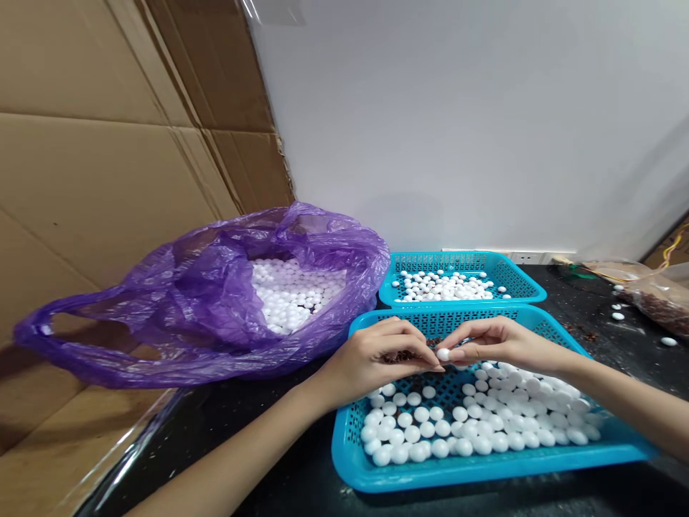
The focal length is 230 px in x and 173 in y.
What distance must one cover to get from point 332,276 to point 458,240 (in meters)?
0.31

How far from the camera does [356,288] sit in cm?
32.5

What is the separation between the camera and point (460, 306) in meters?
0.33

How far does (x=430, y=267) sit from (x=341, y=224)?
9.09 inches

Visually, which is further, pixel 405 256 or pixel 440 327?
pixel 405 256

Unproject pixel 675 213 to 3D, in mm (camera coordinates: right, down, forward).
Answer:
(716, -133, 329)

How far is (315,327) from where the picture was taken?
30.3cm

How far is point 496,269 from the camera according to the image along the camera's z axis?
1.452 feet

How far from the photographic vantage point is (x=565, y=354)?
0.562ft

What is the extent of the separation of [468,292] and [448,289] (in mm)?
39

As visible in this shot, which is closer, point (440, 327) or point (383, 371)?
point (383, 371)

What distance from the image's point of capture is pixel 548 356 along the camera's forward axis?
0.17m

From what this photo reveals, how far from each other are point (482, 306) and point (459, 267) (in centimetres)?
19.6

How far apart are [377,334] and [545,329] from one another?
0.830 feet

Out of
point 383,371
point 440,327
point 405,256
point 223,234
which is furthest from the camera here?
point 405,256

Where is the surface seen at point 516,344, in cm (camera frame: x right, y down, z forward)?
(16.7, 11.4, 19.2)

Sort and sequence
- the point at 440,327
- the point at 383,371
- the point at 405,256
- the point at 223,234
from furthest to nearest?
the point at 405,256 → the point at 223,234 → the point at 440,327 → the point at 383,371

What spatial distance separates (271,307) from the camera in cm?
42.5

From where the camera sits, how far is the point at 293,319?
375mm

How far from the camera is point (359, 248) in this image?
1.265 feet

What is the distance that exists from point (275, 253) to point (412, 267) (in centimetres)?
28.4

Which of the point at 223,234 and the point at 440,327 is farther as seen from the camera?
the point at 223,234

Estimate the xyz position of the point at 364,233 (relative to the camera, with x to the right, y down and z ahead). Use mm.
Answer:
(36, -56, 395)
